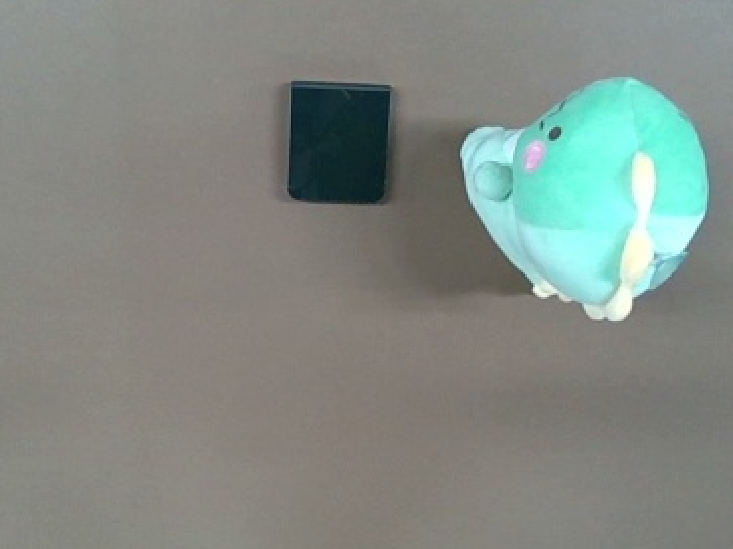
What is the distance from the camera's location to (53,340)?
0.60m

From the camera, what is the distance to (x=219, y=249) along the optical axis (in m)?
0.59

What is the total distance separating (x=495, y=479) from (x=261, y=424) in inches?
7.87

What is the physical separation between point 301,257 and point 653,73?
288 mm

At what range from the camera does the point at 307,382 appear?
62.2 centimetres

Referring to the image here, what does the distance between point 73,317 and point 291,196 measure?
0.20 metres

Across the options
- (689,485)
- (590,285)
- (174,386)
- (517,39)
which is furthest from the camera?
(689,485)

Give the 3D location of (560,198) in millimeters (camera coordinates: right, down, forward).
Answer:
(103, -40, 428)

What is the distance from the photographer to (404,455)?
0.64 meters

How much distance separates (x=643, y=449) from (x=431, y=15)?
1.265 feet

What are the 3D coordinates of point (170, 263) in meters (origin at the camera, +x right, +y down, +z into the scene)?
(-0.151, -0.008, 0.592)

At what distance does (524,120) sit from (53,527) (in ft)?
1.66

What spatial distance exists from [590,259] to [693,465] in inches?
12.64

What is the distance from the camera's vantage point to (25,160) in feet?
1.85

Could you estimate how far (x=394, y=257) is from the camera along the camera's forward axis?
23.70 inches

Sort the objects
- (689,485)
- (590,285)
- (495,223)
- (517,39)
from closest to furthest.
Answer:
(590,285) < (495,223) < (517,39) < (689,485)

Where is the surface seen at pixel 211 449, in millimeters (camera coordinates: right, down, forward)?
(-128, 144, 631)

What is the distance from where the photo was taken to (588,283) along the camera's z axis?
44.0 cm

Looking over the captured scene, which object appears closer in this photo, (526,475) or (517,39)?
(517,39)

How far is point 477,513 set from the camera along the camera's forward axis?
2.166 feet

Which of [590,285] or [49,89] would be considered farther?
[49,89]

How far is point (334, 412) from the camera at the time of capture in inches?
24.79

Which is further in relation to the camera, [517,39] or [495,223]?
[517,39]
